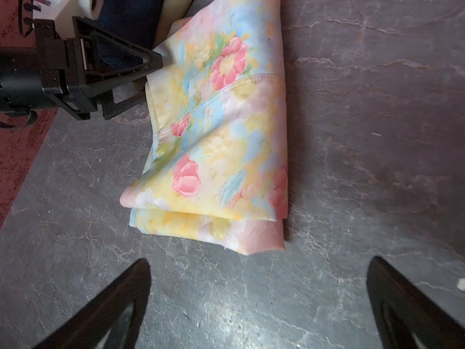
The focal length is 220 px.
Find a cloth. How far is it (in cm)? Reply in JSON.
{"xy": [209, 192], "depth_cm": 18.2}
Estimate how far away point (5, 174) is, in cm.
48.8
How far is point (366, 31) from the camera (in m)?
0.198
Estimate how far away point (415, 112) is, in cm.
16.5
